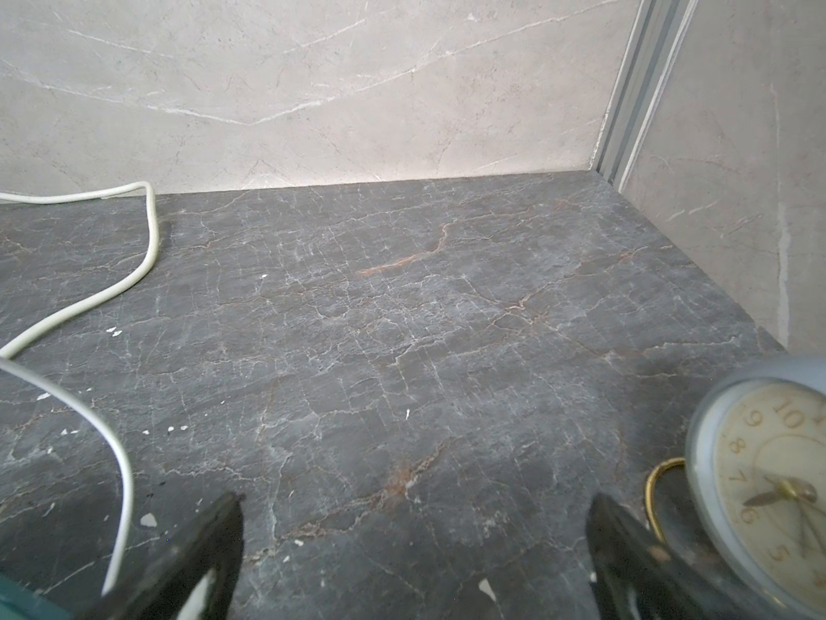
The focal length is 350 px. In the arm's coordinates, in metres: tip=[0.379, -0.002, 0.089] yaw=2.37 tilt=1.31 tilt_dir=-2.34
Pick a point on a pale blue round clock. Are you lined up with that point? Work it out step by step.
Pale blue round clock: pixel (822, 483)
Going straight down, the gripper lands at: (422, 589)
Offset right in the image: about 0.135 m
Offset up in the image: about 0.015 m
Image right, in the arm's axes = (cos(yaw), sin(yaw)) = (cos(2.37), sin(2.37)) = (-0.717, 0.697)
Image up, in the arm's axes = (-sin(yaw), cos(yaw)) = (-0.697, -0.717)
Move = offset right * image right + offset up * image up = 0.135 * (-0.717, 0.697) + 0.015 * (-0.697, -0.717) = (-0.107, 0.083) m
Target = tip + move = (0.379, -0.002) + (-0.107, 0.083) = (0.272, 0.081) m
Distance to move = sqrt((-0.107)^2 + 0.083^2) = 0.135 m
Lined up (within 0.02 m)? 0.135 >= 0.02, so no
